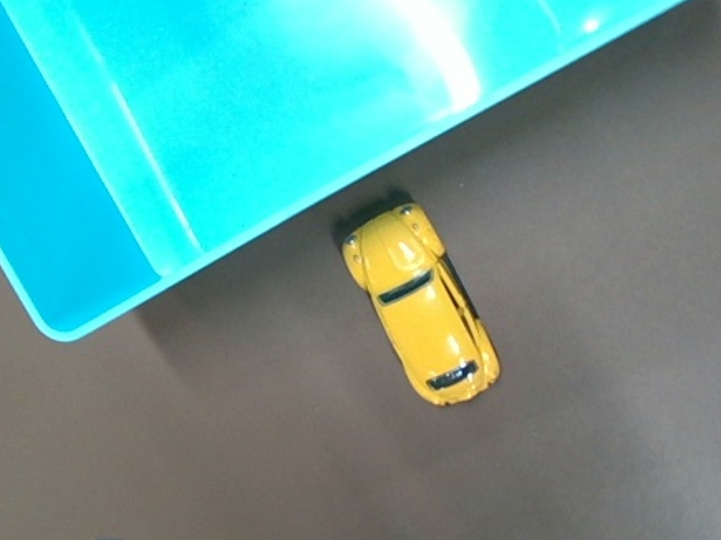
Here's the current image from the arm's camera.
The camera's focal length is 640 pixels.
Which way sideways should the turquoise bin at column 131, row 101 move so that it sits halfway across the photo horizontally?
(1) right
(2) left
Answer: 1
Using the wrist camera's axes, express the position of the turquoise bin at column 131, row 101 relative to the yellow car at column 396, row 259 as left/right, up/down and forward/back distances.
(1) right 14.2 cm / down 9.0 cm / forward 2.9 cm
(2) left 14.2 cm / down 9.0 cm / forward 2.9 cm
(3) right 14.2 cm / up 9.0 cm / forward 2.9 cm
(4) left 14.2 cm / up 9.0 cm / forward 2.9 cm
Answer: 4
Is the yellow car at column 396, row 259 too wide to grasp if the fingers open to 10 cm?
(1) No
(2) Yes
Answer: 1
